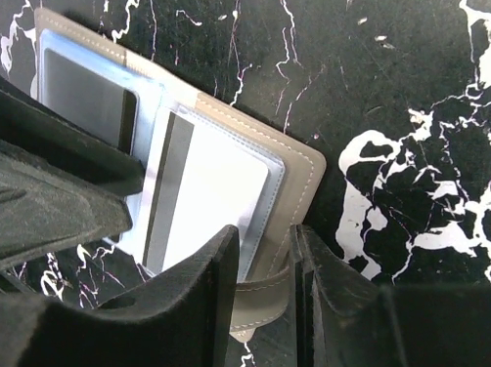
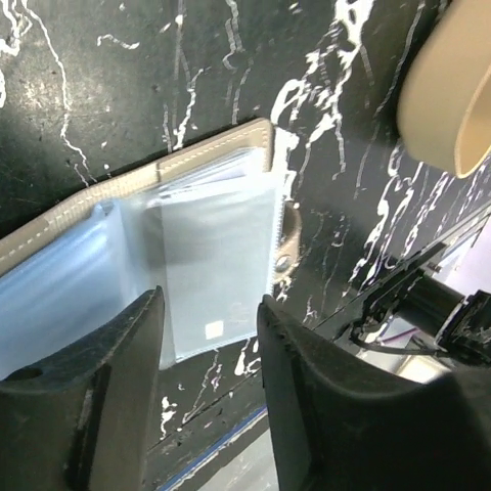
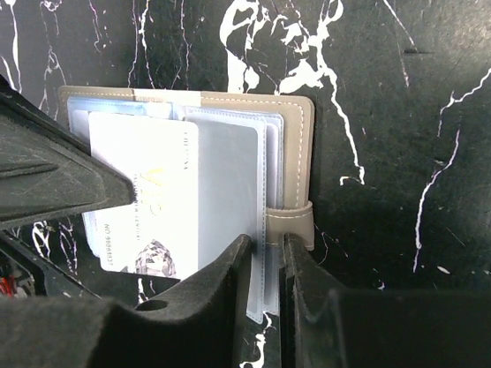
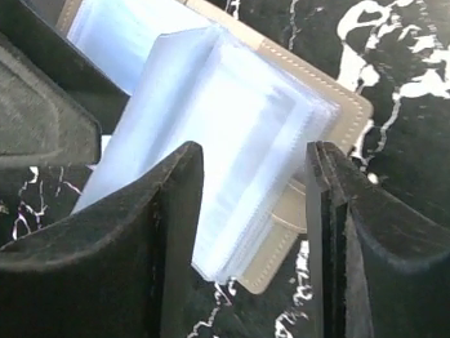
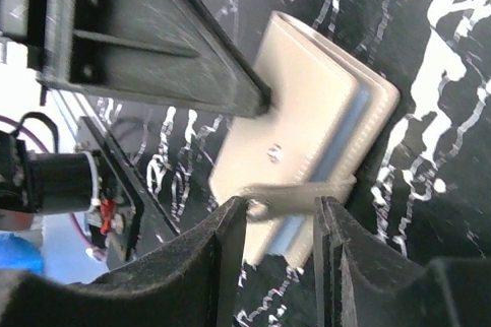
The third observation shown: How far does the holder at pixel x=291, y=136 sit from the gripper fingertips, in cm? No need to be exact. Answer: 5 cm
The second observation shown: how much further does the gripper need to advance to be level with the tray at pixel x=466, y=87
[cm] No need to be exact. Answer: 12 cm
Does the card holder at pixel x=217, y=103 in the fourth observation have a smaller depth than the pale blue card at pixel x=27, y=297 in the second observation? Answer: nope
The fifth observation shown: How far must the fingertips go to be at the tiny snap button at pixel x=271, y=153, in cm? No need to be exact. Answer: 4 cm
